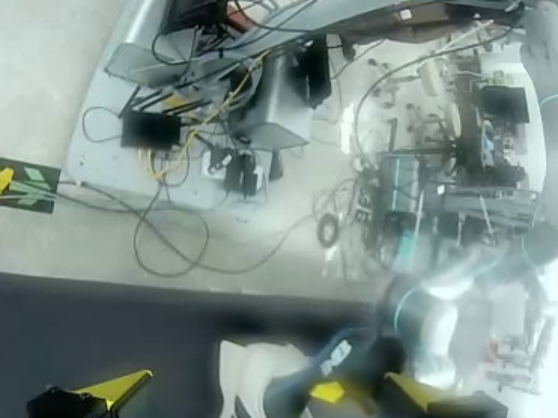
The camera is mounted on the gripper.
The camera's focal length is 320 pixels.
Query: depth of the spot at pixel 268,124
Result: 108.6 centimetres
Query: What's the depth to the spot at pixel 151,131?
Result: 95.8 centimetres
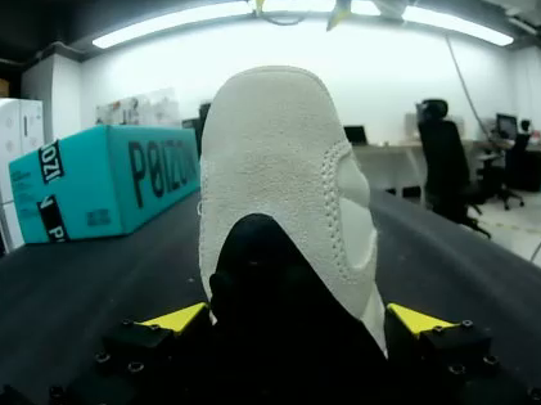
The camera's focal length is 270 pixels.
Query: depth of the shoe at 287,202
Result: 7.8 centimetres
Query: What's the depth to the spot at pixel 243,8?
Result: 247.8 centimetres
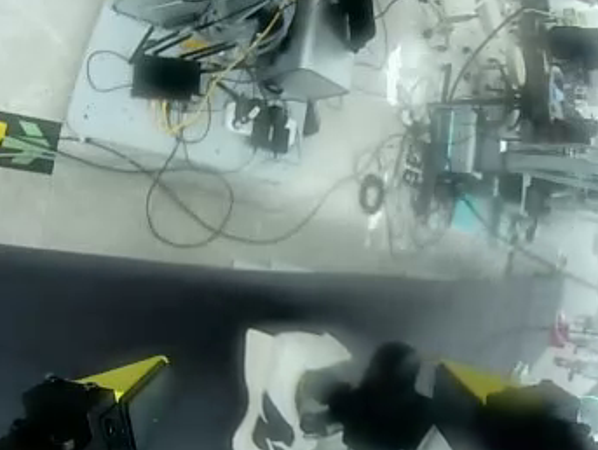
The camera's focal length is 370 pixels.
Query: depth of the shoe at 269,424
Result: 39.2 centimetres
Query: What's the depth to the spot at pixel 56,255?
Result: 27.4 centimetres
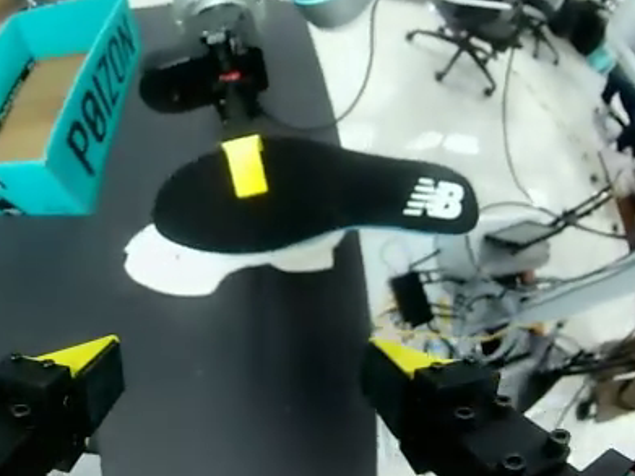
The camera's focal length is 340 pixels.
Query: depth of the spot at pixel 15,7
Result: 150.9 centimetres
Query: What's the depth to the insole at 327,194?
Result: 23.5 centimetres
